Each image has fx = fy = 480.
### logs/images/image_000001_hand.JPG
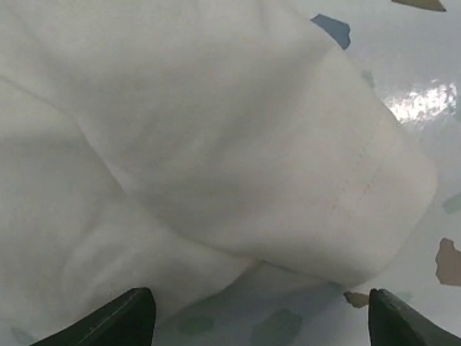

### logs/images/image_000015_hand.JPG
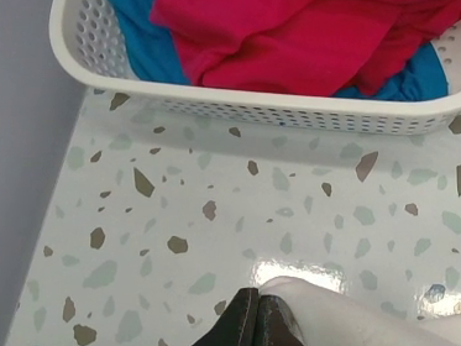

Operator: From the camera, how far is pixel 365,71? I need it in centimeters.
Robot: 35.3cm
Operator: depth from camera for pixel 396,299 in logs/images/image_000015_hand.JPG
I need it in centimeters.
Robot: 33.4cm
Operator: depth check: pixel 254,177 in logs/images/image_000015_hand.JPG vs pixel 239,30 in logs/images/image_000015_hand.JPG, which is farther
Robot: Pixel 254,177 in logs/images/image_000015_hand.JPG
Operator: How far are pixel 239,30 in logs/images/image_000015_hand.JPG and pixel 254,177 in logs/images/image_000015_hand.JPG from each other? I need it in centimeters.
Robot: 12.4cm
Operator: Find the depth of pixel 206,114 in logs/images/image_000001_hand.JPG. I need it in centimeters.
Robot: 11.7cm
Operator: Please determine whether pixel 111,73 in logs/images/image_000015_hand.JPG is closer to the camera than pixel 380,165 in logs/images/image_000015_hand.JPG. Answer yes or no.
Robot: No
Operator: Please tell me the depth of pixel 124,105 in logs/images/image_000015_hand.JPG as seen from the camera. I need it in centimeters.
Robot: 47.0cm
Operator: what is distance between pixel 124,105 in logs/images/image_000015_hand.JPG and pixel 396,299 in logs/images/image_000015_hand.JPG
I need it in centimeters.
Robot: 29.9cm
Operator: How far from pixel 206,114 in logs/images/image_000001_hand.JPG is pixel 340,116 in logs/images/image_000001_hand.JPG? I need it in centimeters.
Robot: 3.8cm
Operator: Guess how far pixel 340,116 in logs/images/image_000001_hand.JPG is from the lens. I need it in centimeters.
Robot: 13.1cm
